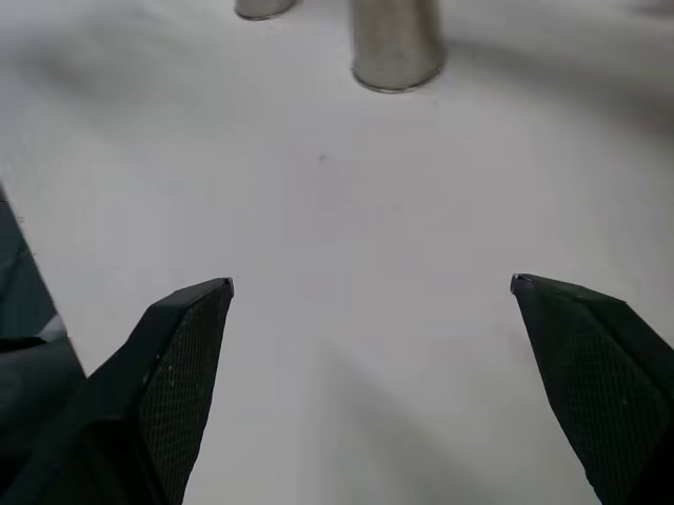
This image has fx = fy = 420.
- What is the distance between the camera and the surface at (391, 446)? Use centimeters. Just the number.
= 12.8
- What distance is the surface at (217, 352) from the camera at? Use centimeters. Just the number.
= 8.9
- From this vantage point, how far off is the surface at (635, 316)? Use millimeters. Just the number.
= 73
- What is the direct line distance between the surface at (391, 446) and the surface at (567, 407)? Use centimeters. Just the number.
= 6.4
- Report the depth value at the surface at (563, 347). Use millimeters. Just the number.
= 80
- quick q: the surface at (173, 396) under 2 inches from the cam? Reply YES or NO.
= NO
